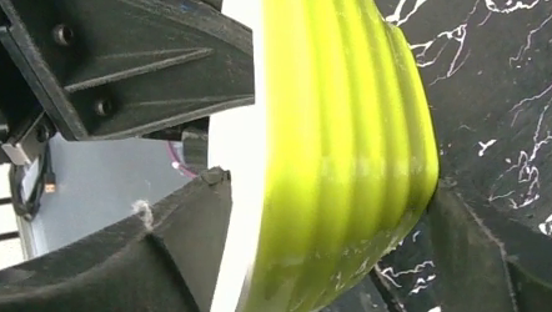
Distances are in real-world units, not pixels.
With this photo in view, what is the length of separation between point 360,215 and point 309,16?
0.044m

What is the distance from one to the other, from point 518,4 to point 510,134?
0.304ft

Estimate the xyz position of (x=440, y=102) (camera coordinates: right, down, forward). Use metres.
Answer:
(0.126, -0.040, 0.401)

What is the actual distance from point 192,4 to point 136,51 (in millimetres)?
26

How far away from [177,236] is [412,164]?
2.06 inches

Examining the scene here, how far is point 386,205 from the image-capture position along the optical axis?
116 millimetres

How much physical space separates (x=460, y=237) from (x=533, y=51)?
0.299 metres

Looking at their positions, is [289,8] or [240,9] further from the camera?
[240,9]

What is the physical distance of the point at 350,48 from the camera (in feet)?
0.385

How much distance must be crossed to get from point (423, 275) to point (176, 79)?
0.280 meters

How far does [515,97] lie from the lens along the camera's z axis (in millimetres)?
356

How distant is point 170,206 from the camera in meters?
0.115

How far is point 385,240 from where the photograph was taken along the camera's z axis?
0.128 m

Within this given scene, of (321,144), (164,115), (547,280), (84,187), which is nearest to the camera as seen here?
(547,280)

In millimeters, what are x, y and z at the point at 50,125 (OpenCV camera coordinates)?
(-76, -11, 196)

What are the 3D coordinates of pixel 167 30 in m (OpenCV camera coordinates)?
(-0.034, -0.040, 0.177)

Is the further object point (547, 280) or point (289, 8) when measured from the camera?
point (289, 8)

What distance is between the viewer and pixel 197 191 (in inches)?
4.95

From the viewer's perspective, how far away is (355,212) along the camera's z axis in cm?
11.0

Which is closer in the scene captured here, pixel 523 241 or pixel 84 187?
pixel 523 241

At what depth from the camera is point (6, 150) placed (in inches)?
7.34

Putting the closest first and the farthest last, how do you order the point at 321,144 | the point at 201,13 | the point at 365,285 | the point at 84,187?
the point at 321,144, the point at 201,13, the point at 365,285, the point at 84,187

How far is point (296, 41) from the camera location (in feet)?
0.358
